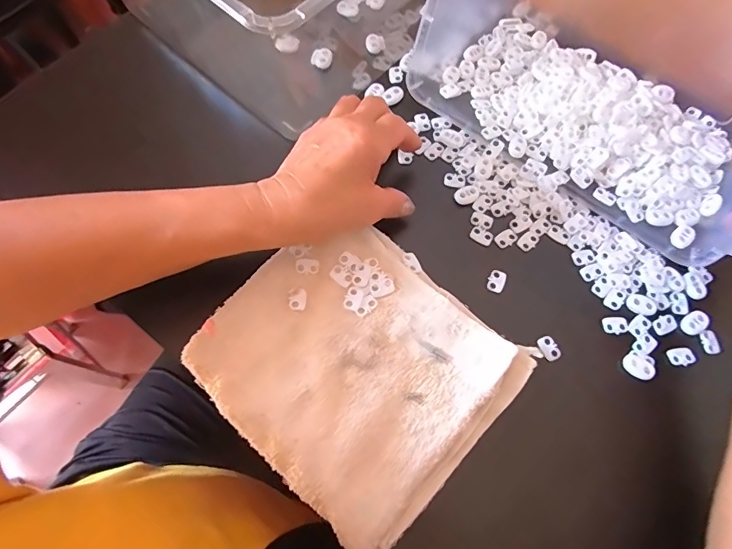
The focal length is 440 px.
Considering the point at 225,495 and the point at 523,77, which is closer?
the point at 225,495

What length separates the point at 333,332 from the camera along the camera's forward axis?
0.320 meters

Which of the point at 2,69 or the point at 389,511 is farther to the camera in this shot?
the point at 2,69

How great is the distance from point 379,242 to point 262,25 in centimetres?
16.5

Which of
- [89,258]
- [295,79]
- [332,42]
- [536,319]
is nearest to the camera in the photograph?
[89,258]

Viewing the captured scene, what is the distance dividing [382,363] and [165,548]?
0.166 m

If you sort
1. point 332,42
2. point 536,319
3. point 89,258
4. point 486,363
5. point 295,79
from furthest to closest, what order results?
point 295,79 > point 332,42 > point 536,319 > point 486,363 > point 89,258

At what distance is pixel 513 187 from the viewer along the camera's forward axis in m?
0.384

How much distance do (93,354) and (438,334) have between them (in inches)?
40.71

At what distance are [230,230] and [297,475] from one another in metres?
0.160

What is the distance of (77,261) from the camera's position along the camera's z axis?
0.838ft

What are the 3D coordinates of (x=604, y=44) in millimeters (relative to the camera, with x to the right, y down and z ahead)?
(233, -225, 432)

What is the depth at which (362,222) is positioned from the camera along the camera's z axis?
312mm

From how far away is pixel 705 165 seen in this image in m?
0.383

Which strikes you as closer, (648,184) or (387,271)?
(387,271)

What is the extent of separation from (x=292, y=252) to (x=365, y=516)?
0.188 metres

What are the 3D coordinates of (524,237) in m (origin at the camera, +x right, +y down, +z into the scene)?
(0.134, -0.031, 0.371)

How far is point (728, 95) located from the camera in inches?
15.40

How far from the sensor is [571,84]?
40.4 cm

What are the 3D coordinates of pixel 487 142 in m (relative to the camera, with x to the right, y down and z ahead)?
(0.109, -0.118, 0.394)

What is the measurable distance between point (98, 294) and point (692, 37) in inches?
20.48

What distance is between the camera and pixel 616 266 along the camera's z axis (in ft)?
1.178

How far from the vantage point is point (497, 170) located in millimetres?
389
